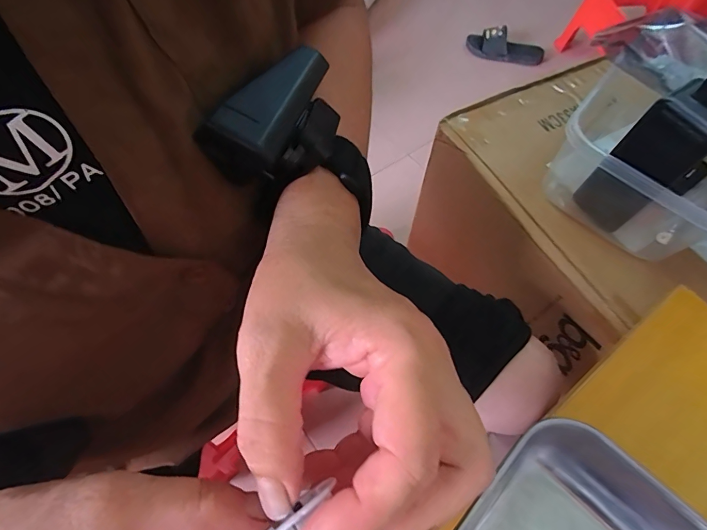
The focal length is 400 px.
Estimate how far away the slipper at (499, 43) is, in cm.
128.3
